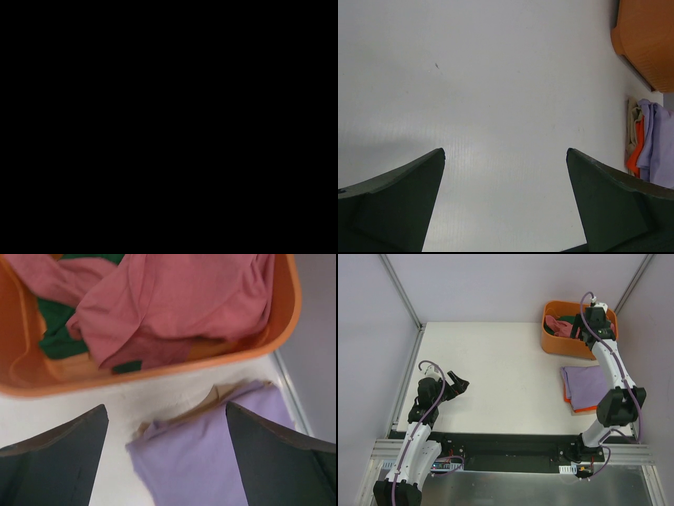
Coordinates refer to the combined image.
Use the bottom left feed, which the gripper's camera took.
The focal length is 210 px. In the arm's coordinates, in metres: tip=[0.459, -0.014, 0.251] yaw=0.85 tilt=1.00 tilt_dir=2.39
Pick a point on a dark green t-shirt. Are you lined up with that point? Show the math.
Dark green t-shirt: at (58, 332)
Where the gripper would land, going straight down: (161, 407)
Error right in the image: about -0.171 m
Error up in the image: about 0.120 m
Image right, in the arm's axes = (cos(yaw), sin(yaw)) = (cos(0.85), sin(0.85)) = (0.660, 0.751)
Image up, in the arm's axes = (-sin(yaw), cos(yaw)) = (-0.751, 0.660)
Move = error right * image right + error up * image up = -0.171 * (0.660, 0.751) + 0.120 * (-0.751, 0.660) = (-0.203, -0.049) m
Target = tip + move = (0.459, -0.014) + (-0.203, -0.049) = (0.256, -0.063) m
Length of the move = sqrt((-0.203)^2 + (-0.049)^2) = 0.209 m
Lined up (within 0.02 m)? 0.209 >= 0.02, so no
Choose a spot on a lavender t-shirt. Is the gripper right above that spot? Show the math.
Lavender t-shirt: at (210, 464)
Where the gripper would land, going straight down: (161, 407)
Error right in the image: about 0.074 m
Error up in the image: about -0.087 m
Image right, in the arm's axes = (cos(yaw), sin(yaw)) = (cos(0.85), sin(0.85)) = (0.660, 0.751)
Image up, in the arm's axes = (-sin(yaw), cos(yaw)) = (-0.751, 0.660)
Move = error right * image right + error up * image up = 0.074 * (0.660, 0.751) + (-0.087) * (-0.751, 0.660) = (0.114, -0.002) m
Target = tip + move = (0.459, -0.014) + (0.114, -0.002) = (0.573, -0.016) m
Length of the move = sqrt(0.114^2 + (-0.002)^2) = 0.114 m
Lined up (within 0.02 m)? 0.114 >= 0.02, so no
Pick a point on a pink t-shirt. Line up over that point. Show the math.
Pink t-shirt: at (173, 301)
Where the gripper would land, going straight down: (161, 407)
Error right in the image: about 0.013 m
Error up in the image: about 0.142 m
Image right, in the arm's axes = (cos(yaw), sin(yaw)) = (cos(0.85), sin(0.85)) = (0.660, 0.751)
Image up, in the arm's axes = (-sin(yaw), cos(yaw)) = (-0.751, 0.660)
Move = error right * image right + error up * image up = 0.013 * (0.660, 0.751) + 0.142 * (-0.751, 0.660) = (-0.098, 0.103) m
Target = tip + move = (0.459, -0.014) + (-0.098, 0.103) = (0.361, 0.089) m
Length of the move = sqrt((-0.098)^2 + 0.103^2) = 0.142 m
Lined up already (within 0.02 m)? 0.142 >= 0.02, so no
